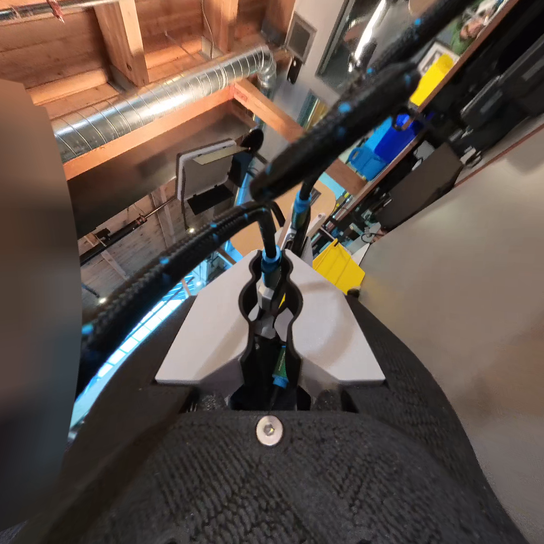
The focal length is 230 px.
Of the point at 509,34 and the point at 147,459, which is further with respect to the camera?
the point at 509,34

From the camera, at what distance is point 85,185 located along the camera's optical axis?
2.144 metres

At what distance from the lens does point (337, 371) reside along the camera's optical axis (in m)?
0.066

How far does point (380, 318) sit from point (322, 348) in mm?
290

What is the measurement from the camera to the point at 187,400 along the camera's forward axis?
60mm

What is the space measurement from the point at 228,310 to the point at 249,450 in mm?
48

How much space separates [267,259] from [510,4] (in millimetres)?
1693

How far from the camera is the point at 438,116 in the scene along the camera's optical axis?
138.1cm

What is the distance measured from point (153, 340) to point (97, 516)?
0.043 metres

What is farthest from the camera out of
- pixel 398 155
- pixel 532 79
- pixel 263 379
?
pixel 398 155

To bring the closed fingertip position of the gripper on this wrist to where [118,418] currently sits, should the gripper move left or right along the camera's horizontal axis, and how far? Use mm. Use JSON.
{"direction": "left", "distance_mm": 37}

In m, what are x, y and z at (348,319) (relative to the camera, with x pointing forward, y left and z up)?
(0.084, -0.028, -0.017)

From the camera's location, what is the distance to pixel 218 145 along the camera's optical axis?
867 mm

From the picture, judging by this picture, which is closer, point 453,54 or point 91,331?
point 91,331

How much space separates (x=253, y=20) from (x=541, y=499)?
15.729 ft

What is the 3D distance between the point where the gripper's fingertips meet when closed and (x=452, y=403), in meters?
0.166

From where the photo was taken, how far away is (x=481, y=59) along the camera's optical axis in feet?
3.692

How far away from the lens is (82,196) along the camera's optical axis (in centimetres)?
209.9

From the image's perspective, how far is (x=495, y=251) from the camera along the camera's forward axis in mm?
232

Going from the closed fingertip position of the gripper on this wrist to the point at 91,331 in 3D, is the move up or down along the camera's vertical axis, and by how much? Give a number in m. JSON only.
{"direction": "down", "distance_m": 0.027}

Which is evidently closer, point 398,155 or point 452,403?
point 452,403

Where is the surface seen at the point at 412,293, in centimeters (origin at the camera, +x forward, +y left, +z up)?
(30.2, -18.5, -2.9)

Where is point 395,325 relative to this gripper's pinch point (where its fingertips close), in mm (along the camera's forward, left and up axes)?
(128, -153, -80)

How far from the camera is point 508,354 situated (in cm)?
15.3

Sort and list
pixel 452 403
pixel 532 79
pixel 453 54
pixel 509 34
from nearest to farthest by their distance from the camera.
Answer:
pixel 452 403, pixel 532 79, pixel 509 34, pixel 453 54

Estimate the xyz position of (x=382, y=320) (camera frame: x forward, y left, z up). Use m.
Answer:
(0.317, -0.153, -0.067)

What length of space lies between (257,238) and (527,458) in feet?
2.315
